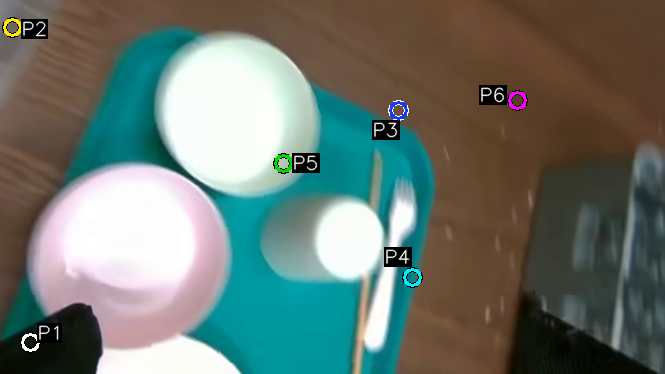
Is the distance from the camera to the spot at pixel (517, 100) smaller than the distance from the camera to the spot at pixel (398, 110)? No.
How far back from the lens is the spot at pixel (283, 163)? Approx. 36.6 cm.
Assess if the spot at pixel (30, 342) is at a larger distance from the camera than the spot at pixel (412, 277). No.
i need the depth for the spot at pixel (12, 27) Approx. 30.8 cm.
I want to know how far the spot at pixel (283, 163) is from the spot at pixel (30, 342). Approx. 29.7 cm.
